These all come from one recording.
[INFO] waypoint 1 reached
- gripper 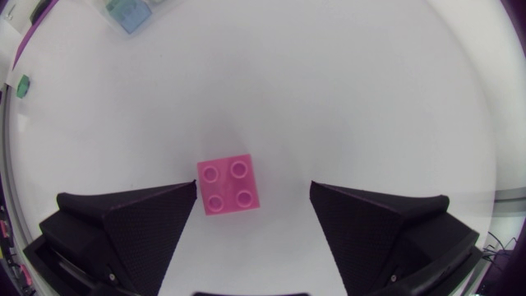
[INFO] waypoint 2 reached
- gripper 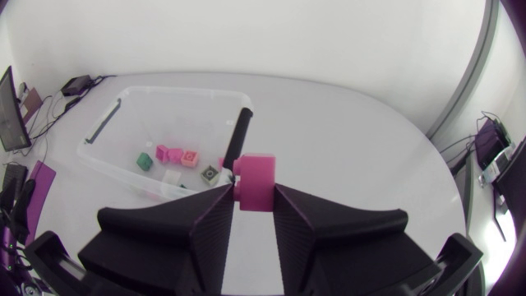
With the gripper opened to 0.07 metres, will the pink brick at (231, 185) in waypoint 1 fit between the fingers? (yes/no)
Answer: Yes.
